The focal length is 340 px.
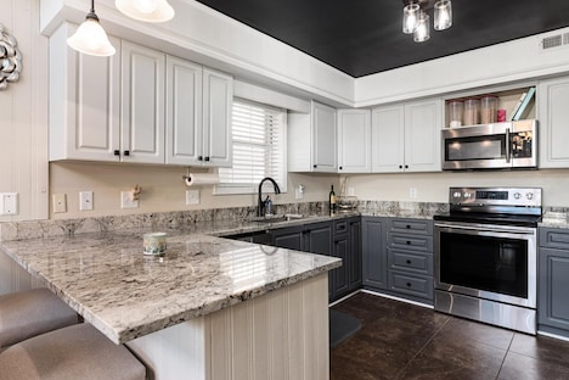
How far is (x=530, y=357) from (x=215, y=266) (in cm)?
259

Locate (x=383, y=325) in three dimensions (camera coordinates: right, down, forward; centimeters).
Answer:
(87, 121, 305)

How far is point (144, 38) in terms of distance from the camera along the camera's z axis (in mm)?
2144

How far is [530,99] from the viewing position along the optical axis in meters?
3.38

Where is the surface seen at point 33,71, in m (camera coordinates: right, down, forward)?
(-1.55, -0.73, 1.99)

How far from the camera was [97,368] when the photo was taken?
1.00 metres

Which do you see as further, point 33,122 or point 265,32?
point 265,32

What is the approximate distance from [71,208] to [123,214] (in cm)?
35

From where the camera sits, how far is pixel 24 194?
1.94 m

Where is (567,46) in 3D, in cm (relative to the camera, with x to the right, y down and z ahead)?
(229, -116, 299)

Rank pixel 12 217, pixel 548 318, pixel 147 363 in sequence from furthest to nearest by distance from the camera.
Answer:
pixel 548 318
pixel 12 217
pixel 147 363

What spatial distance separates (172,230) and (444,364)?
7.04 feet

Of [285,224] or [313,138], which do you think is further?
[313,138]

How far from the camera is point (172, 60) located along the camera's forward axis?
240cm

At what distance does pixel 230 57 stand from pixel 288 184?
1694 millimetres

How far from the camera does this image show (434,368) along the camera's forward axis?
2.35m

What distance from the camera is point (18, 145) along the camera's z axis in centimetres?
192

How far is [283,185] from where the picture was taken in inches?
153

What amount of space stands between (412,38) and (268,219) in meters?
2.07

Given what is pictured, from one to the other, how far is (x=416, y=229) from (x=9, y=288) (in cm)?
349

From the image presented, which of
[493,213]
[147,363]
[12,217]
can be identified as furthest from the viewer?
[493,213]

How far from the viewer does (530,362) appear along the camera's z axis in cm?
250
